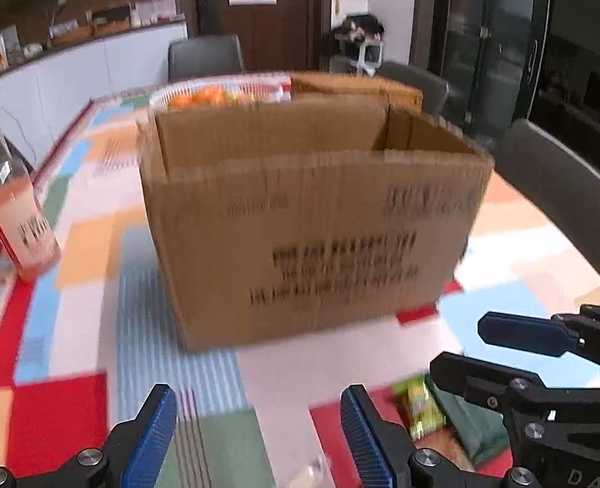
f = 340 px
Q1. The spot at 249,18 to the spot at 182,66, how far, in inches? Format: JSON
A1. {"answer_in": 37.2}

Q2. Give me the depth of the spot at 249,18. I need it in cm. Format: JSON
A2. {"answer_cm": 204.4}

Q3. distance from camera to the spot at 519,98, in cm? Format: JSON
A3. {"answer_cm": 125.3}

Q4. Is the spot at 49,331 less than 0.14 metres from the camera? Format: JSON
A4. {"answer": false}

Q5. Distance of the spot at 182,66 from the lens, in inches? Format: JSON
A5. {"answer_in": 58.3}

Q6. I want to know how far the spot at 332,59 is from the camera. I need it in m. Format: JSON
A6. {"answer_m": 2.225}

